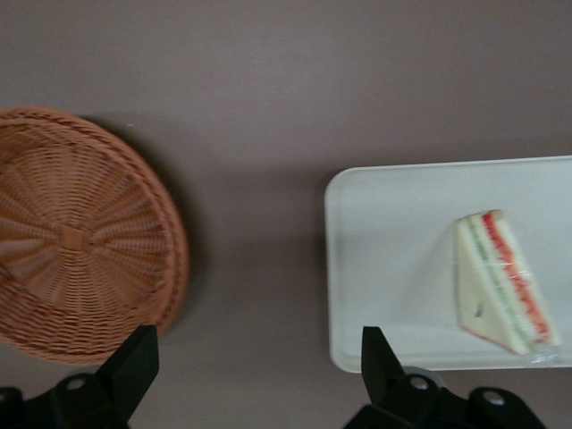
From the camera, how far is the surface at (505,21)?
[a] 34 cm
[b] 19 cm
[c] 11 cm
a
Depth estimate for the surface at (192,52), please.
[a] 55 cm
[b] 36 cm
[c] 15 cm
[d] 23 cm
b
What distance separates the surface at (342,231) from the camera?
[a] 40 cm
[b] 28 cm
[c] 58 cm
a
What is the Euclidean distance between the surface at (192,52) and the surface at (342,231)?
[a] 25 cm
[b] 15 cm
a
